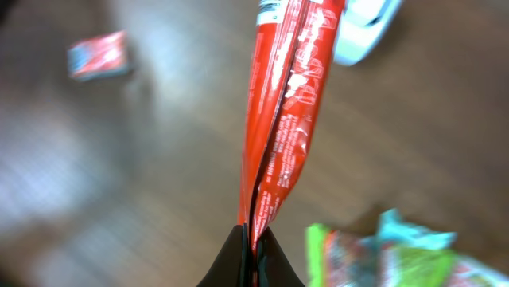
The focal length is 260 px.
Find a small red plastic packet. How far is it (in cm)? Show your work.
Pixel: (98, 54)
Opposite edges: (94, 38), (101, 76)
Span in the image = √((101 − 94)² + (76 − 38)²) = 39 px
True span ≈ 5.6 cm
Depth = focal length × true span / span in the image = 260 × 5.6 / 39 = 37.3 cm
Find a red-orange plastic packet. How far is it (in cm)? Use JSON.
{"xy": [273, 104], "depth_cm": 7.6}
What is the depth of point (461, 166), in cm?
37.0
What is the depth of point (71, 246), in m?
0.378
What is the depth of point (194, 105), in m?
0.388
